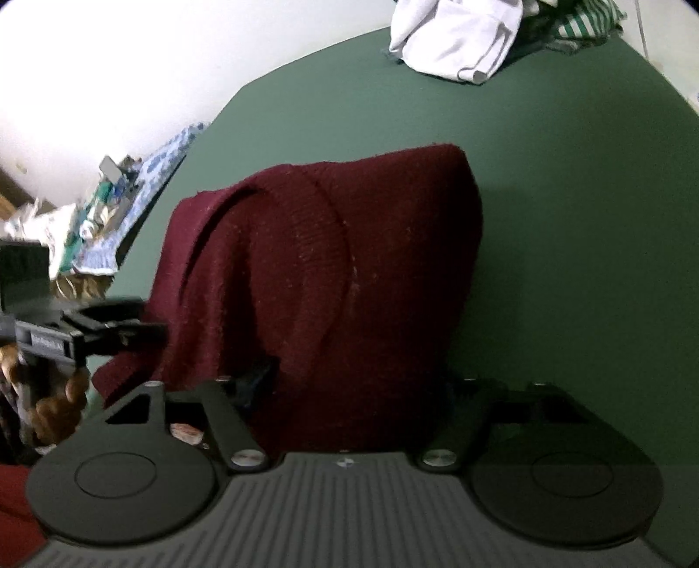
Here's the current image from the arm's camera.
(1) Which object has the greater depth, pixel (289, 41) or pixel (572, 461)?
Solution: Pixel (289, 41).
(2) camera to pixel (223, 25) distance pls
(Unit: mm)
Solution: 462 millimeters.
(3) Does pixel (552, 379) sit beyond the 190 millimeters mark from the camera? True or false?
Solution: False.
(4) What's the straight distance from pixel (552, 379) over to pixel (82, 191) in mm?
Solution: 1637 millimeters.
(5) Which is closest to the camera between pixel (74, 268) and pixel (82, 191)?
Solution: Pixel (74, 268).
